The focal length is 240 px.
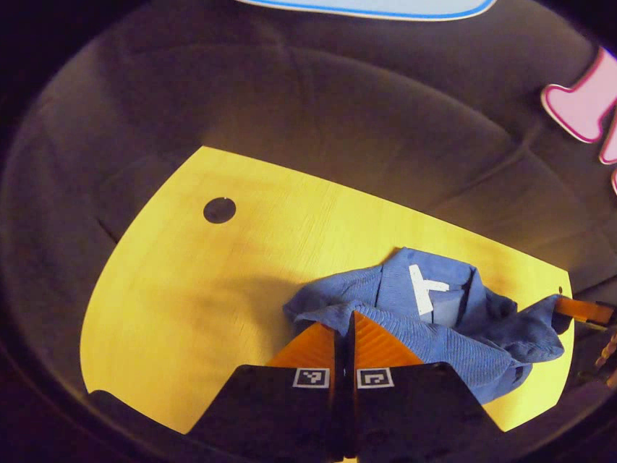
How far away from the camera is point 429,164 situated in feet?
0.976

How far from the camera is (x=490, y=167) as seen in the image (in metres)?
0.245

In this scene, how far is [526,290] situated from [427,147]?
488 mm

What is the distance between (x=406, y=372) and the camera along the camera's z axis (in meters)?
0.066

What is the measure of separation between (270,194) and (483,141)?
353 millimetres

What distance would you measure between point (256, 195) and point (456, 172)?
1.106 ft

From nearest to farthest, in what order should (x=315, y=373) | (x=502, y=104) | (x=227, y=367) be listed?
(x=315, y=373) < (x=502, y=104) < (x=227, y=367)

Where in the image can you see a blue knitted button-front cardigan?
(430, 320)

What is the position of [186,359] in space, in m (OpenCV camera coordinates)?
(-0.191, 0.212, 0.260)

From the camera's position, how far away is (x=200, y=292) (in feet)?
1.073

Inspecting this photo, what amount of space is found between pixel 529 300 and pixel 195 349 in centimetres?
71.7

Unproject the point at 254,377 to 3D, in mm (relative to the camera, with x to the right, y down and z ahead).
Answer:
(-23, 62, 70)

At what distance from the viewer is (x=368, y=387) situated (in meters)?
0.061

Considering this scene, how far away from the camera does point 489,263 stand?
0.392 metres

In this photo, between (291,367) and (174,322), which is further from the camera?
(174,322)

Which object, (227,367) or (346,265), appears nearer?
(227,367)

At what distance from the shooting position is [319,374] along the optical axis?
2.82 inches

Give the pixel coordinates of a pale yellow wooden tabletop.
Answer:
[184,291]

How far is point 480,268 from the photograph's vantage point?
0.384 metres
